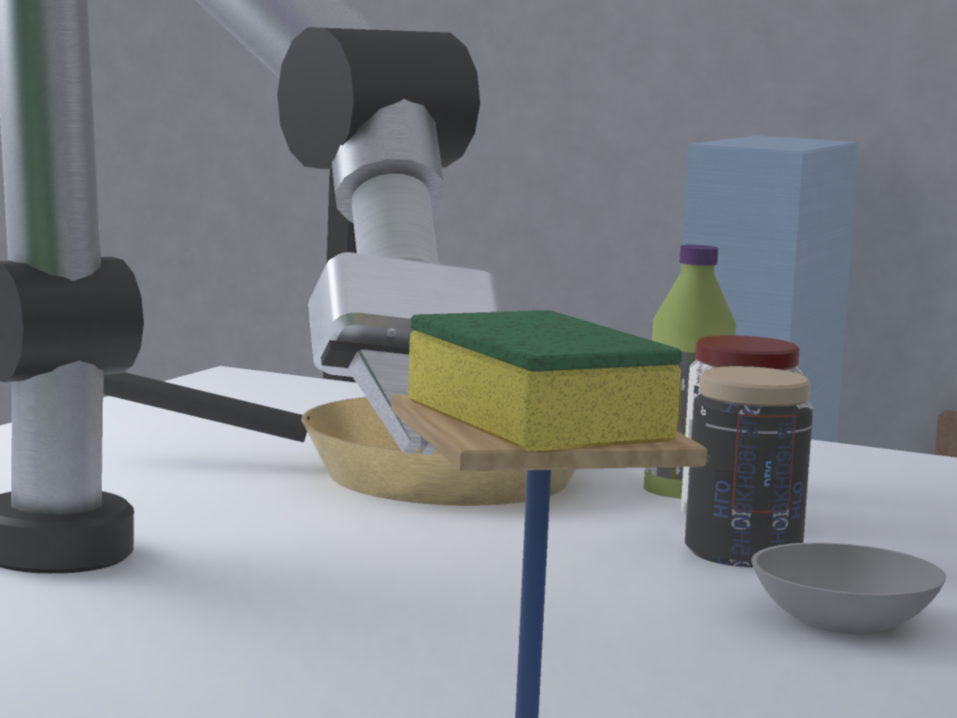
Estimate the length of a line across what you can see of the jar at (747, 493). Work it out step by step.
Real size ≈ 14.2 cm
Edge pixels: (743, 567), (755, 367)
Size in pixels = √((755 − 743)² + (567 − 367)²) = 200 px
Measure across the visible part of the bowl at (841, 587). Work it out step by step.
Real size ≈ 10.8 cm
Edge pixels: (759, 579), (934, 597)
Size in pixels = √((934 − 759)² + (597 − 579)²) = 176 px
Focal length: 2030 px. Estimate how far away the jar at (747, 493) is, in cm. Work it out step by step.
Depth = focal length × real size / size in pixels = 2030 × 14.2 / 200 = 144.1 cm
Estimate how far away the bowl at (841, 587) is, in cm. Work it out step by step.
Depth = focal length × real size / size in pixels = 2030 × 10.8 / 176 = 124.6 cm
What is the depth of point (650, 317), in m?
4.223
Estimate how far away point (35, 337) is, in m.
1.289
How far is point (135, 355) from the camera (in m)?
1.341
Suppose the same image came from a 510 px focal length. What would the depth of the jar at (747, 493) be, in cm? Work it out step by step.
Depth = focal length × real size / size in pixels = 510 × 14.2 / 200 = 36.2 cm
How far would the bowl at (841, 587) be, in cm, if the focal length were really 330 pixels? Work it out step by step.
Depth = focal length × real size / size in pixels = 330 × 10.8 / 176 = 20.3 cm
